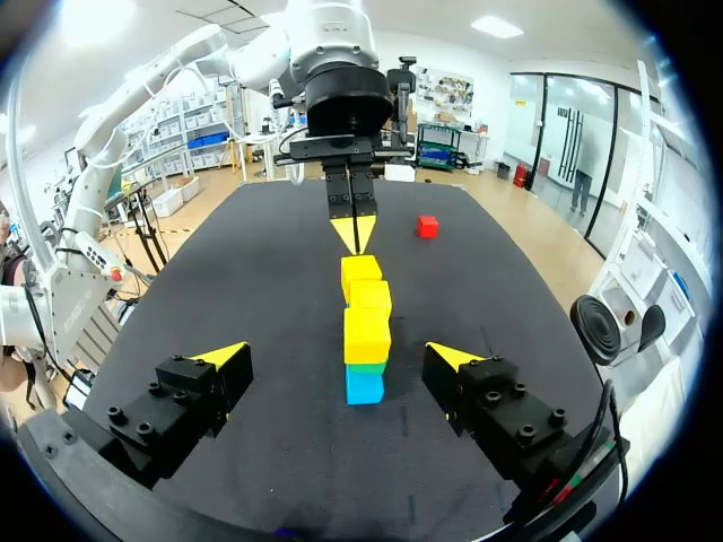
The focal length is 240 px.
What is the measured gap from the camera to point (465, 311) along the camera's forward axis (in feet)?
0.904

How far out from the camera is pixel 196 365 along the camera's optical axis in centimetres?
6.6

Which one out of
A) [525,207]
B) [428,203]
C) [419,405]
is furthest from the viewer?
[525,207]

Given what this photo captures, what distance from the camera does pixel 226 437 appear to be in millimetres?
150

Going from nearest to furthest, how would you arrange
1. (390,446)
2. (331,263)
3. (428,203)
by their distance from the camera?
(390,446) → (331,263) → (428,203)

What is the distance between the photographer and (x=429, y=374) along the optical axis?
0.093 meters

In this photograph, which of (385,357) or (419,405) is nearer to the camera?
(385,357)

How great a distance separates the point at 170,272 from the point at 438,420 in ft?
1.430

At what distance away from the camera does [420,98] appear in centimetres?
337.6

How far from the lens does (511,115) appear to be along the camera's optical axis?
3.205 m

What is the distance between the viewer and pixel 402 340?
246 millimetres

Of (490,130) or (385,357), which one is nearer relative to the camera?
(385,357)

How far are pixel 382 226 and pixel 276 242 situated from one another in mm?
197

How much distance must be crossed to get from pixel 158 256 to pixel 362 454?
85.19 inches

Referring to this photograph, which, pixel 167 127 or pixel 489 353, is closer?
pixel 489 353

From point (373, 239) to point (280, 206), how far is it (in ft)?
0.789

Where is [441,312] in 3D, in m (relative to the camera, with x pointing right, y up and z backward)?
(0.118, -0.061, -0.276)

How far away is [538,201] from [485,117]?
1932 millimetres

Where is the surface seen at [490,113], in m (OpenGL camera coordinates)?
(2.806, 2.902, -3.315)

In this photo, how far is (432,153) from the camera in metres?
3.551

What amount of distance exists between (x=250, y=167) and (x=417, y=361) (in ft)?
13.720

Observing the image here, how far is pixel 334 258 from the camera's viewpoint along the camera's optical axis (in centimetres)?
36.4

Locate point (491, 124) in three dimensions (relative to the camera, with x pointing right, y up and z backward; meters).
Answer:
(2.859, 2.713, -3.450)
